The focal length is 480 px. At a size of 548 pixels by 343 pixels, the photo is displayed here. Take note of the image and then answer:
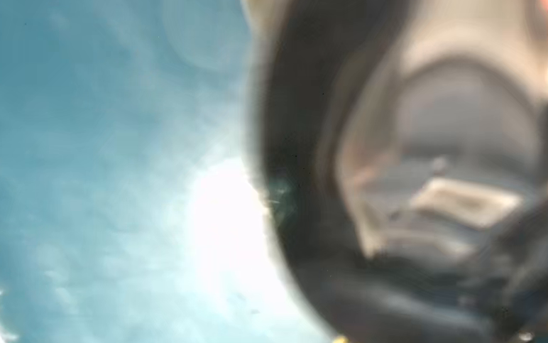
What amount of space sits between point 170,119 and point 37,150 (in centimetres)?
3.0

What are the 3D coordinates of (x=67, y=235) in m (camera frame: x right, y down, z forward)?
(-0.040, 0.013, 0.104)

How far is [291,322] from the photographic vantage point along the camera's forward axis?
0.296 feet

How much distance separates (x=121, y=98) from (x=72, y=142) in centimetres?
1.5

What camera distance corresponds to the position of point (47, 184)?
0.10 metres

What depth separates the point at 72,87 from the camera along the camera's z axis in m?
0.09

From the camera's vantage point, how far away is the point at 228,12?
74 millimetres

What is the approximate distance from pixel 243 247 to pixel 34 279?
5.4 cm

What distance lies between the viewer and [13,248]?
0.11 meters

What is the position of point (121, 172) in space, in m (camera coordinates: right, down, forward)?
(-0.026, 0.001, 0.093)

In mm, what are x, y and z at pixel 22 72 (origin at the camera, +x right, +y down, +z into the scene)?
(-41, -14, 93)

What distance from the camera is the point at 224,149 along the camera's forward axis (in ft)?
0.27

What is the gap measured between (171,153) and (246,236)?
0.059 feet

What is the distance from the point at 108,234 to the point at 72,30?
0.04 meters

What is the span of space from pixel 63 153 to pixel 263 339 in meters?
0.05

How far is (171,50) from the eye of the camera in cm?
8.0

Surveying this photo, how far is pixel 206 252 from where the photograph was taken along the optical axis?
92mm

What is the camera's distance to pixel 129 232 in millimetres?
98
